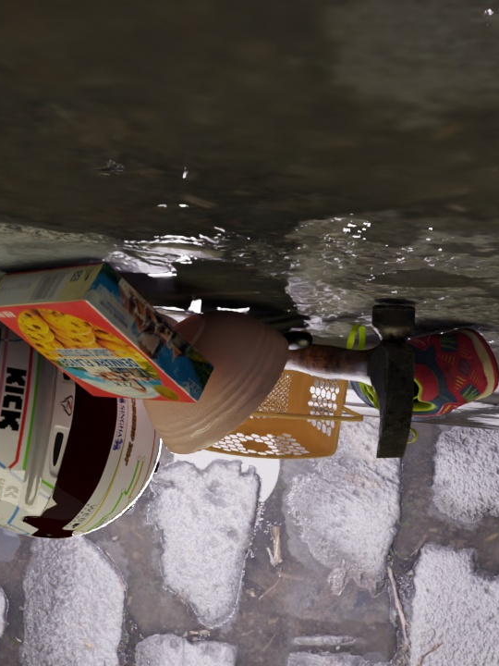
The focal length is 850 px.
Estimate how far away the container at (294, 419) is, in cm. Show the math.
Opposite edges: (207, 449), (362, 417)
Real size ≈ 19.2 cm
Apparent size = √((362 − 207)² + (449 − 417)²) = 158 px
Depth = focal length × real size / apparent size = 850 × 19.2 / 158 = 103.3 cm
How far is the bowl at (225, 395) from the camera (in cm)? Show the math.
Opposite edges: (244, 314), (185, 453)
Real size ≈ 14.1 cm
Apparent size = √((244 − 185)² + (453 − 314)²) = 151 px
Depth = focal length × real size / apparent size = 850 × 14.1 / 151 = 79.4 cm
